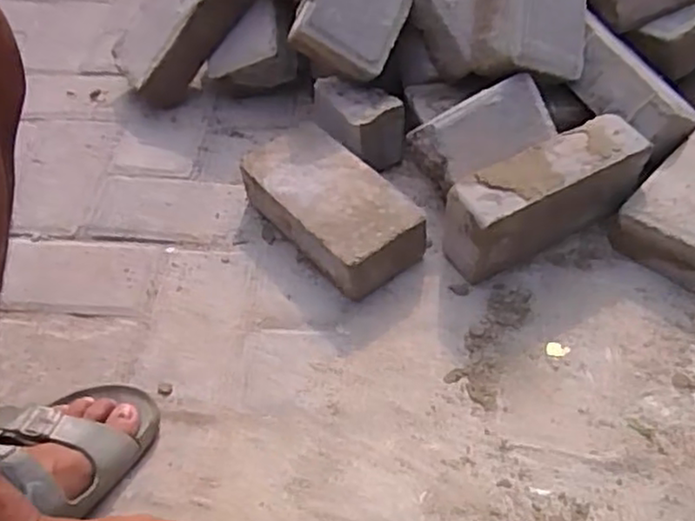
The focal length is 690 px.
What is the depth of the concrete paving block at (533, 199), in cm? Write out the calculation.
Edges: (442, 244), (651, 147)
Real size ≈ 24.4 cm
Size in pixels = √((651 - 442)² + (244 - 147)²) = 230 px
Depth = focal length × real size / size in pixels = 690 × 24.4 / 230 = 73.2 cm
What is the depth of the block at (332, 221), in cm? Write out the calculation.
Edges: (265, 142), (400, 274)
Real size ≈ 21.1 cm
Size in pixels = √((400 - 265)² + (274 - 142)²) = 189 px
Depth = focal length × real size / size in pixels = 690 × 21.1 / 189 = 77.0 cm
